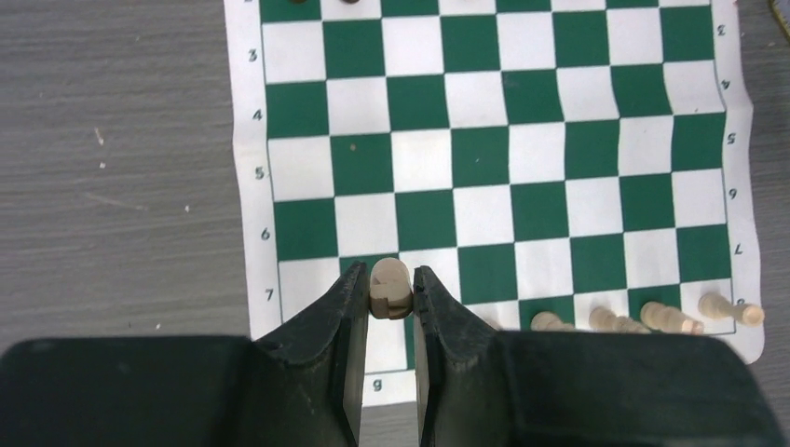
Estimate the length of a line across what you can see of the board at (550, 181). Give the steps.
Real span ~ 33.3 cm
Opposite edges: (238, 181), (749, 181)
Span in the image = 749 - 238 = 511 px
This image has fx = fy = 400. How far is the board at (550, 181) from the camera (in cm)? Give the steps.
Depth = focal length * real span / span in the image = 400 * 33.3 / 511 = 26.1 cm
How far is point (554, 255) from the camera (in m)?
0.26
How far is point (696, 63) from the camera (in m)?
0.27
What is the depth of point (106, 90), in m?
0.24
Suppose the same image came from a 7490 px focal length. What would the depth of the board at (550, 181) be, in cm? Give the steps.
Depth = focal length * real span / span in the image = 7490 * 33.3 / 511 = 488.1 cm
